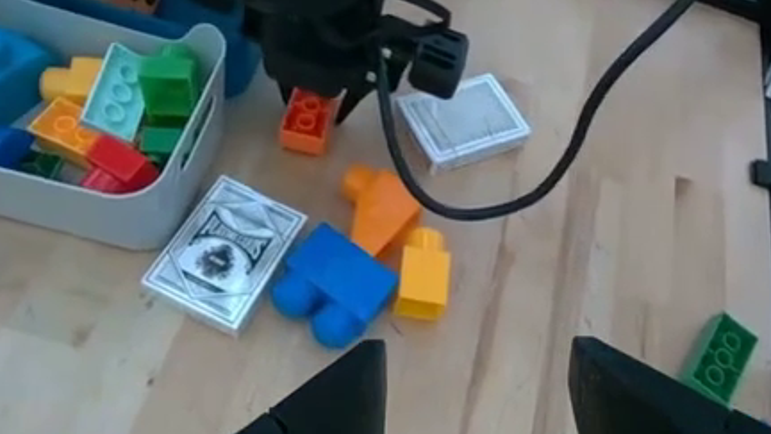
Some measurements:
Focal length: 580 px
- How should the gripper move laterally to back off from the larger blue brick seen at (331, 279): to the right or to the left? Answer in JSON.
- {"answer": "right"}
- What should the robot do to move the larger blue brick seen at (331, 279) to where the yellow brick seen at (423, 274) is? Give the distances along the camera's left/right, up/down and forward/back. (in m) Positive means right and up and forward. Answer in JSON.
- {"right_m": 0.058, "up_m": 0.003, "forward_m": 0.015}
